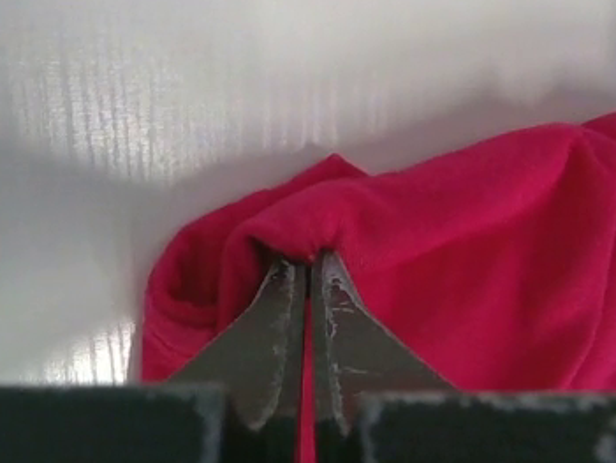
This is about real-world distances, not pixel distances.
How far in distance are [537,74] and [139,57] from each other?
122 mm

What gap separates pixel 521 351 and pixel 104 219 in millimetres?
130

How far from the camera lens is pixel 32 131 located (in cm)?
11.4

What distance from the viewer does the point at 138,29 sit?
11.8cm

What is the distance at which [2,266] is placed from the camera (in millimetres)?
119

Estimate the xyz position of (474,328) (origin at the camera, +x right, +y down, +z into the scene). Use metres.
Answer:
(0.046, 0.026, 0.191)

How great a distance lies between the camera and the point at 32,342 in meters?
0.126

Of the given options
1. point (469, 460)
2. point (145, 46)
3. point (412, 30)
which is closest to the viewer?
point (469, 460)

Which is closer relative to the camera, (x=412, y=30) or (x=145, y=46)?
(x=145, y=46)

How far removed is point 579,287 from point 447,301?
0.044 m

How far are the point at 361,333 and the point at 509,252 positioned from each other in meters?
0.111

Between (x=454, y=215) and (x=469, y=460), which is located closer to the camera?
(x=469, y=460)

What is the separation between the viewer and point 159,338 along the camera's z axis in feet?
0.456

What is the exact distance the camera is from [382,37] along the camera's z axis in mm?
154

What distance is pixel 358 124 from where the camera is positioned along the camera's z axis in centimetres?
15.7

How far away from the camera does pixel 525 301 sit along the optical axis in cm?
19.9

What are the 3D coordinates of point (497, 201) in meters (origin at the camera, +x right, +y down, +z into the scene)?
(0.052, -0.009, 0.187)

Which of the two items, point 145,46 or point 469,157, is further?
point 469,157

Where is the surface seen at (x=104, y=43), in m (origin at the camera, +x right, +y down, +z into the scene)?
(-0.035, -0.033, 0.116)

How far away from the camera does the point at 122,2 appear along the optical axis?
0.115m

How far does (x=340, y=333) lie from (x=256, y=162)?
0.188 feet

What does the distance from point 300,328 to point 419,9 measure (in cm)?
9.2

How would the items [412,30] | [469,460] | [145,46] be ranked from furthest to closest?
[412,30] → [145,46] → [469,460]
